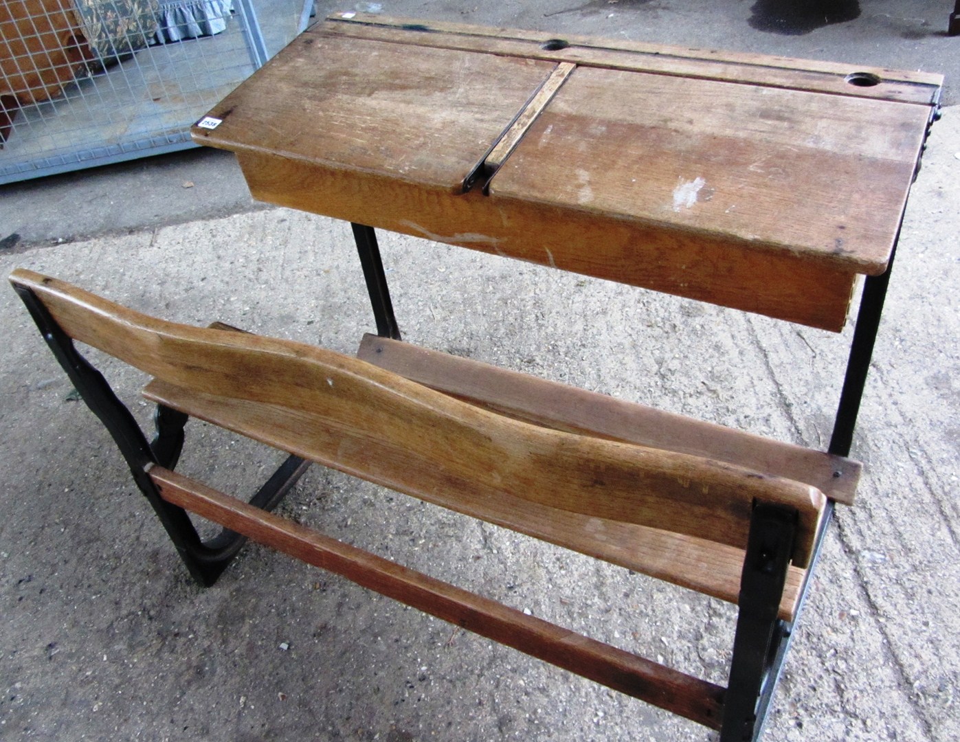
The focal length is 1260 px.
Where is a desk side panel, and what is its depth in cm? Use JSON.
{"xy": [568, 238], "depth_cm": 158.9}
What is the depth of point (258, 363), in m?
1.357
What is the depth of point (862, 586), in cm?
197.9
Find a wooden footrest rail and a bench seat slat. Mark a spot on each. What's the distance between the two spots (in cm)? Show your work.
Wooden footrest rail: pixel (453, 604), depth: about 163.8 cm
Bench seat slat: pixel (508, 509), depth: about 159.7 cm
Offset across the image: about 14.7 cm
Depth offset = 163.8 - 159.7 = 4.1 cm
Straight-line distance = sqrt(offset across the image^2 + depth offset^2) = sqrt(14.7^2 + 4.1^2) = 15.3 cm
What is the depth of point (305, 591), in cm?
207.0
